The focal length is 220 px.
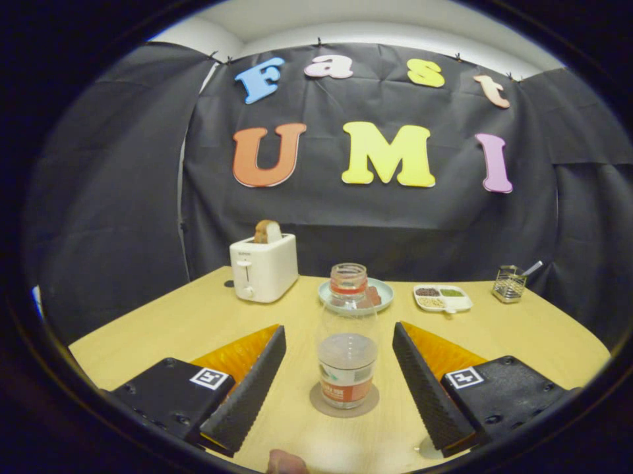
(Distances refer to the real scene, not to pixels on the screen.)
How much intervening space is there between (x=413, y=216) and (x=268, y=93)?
907 millimetres

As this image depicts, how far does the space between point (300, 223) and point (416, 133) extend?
62.3 centimetres

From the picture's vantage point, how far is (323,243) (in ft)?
2.80

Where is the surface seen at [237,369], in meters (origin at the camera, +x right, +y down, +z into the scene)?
(-0.038, 0.067, 0.075)

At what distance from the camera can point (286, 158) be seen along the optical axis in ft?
2.69

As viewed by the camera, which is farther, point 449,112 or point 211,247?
point 211,247

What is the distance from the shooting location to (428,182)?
712mm

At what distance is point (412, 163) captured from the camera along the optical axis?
71.5cm

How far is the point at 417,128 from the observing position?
68.1 centimetres

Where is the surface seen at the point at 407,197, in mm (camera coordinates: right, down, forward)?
(336, -174, 742)

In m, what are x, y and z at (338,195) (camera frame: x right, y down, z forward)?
(0.082, -0.183, 0.804)

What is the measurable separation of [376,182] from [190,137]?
0.94 meters

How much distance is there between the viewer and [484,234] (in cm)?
66.8

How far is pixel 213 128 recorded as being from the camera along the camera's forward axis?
2.742 ft

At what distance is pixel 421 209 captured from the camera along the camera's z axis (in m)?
0.74

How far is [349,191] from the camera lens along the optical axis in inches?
31.23

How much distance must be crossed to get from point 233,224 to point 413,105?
37.88 inches

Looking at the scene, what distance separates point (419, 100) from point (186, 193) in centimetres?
116.4

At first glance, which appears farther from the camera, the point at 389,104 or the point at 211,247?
the point at 211,247

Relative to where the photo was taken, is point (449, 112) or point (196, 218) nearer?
point (449, 112)

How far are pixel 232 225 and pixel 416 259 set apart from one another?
0.79m
